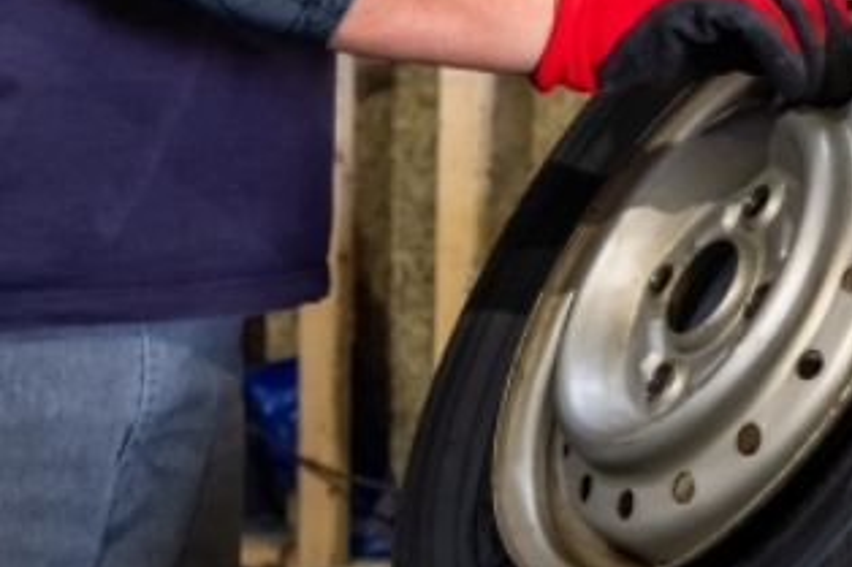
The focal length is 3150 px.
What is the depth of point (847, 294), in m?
1.596
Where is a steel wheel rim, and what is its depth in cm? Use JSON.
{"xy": [720, 316], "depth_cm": 168.5}
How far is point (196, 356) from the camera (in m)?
1.823
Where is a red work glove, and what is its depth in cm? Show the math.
Location: (704, 14)
Edge pixels: (554, 17), (847, 14)
Apparent size = √((847 - 554)² + (17 - 14)²) = 293 px
Actual size ≈ 14.9 cm
Depth = focal length × actual size / apparent size = 3150 × 14.9 / 293 = 160.2 cm
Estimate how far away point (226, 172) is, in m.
1.776
